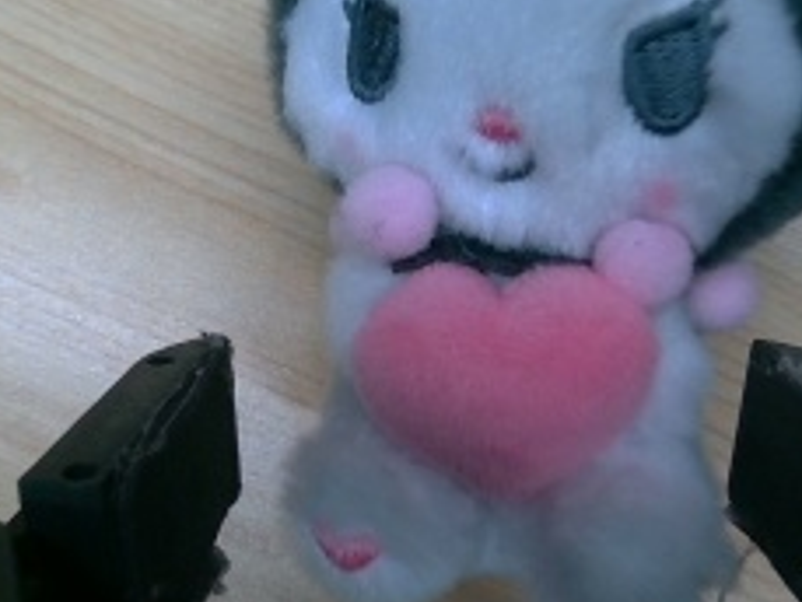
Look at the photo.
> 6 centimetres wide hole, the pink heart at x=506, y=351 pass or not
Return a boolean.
True
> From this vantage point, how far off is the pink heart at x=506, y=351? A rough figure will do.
Around 8 centimetres
